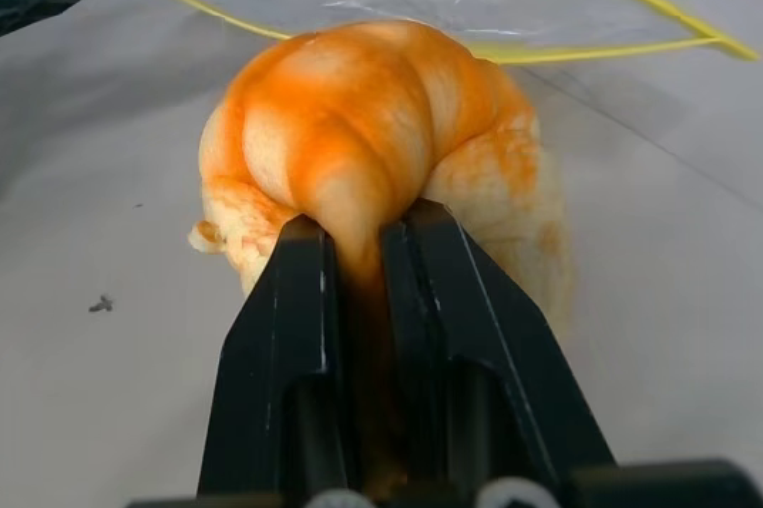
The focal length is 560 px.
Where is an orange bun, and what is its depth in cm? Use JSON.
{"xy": [359, 133], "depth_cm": 8.4}
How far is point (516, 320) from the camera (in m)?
0.064
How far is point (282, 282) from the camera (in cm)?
7.0
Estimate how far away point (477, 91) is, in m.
0.102
